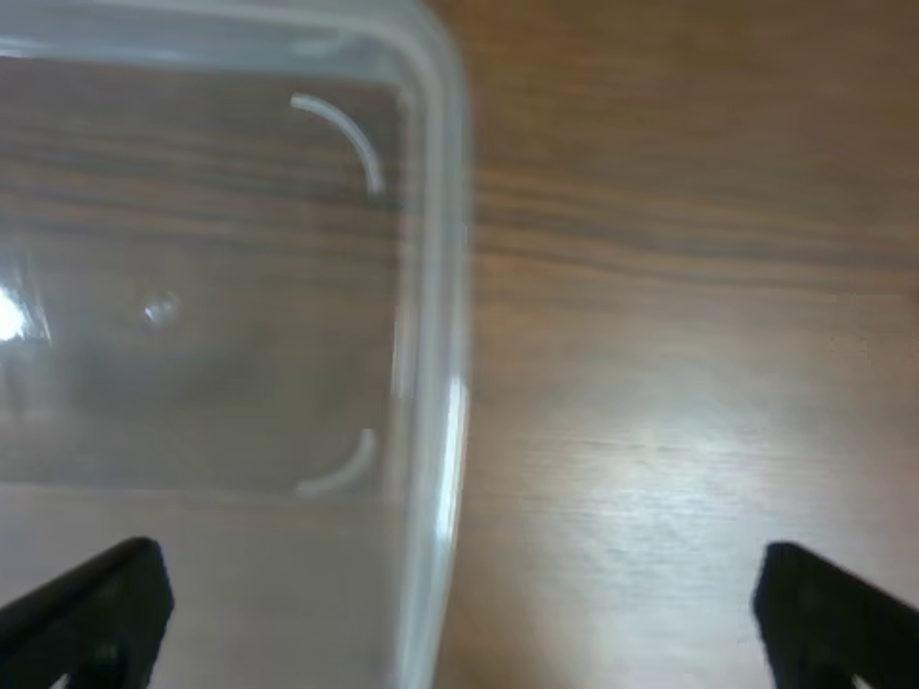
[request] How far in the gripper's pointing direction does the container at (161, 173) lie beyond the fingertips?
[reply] 5.5 in
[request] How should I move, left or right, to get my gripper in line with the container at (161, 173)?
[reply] Left
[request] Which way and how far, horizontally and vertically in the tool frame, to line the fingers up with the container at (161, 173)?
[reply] 3.9 in to the left, 1.4 in up
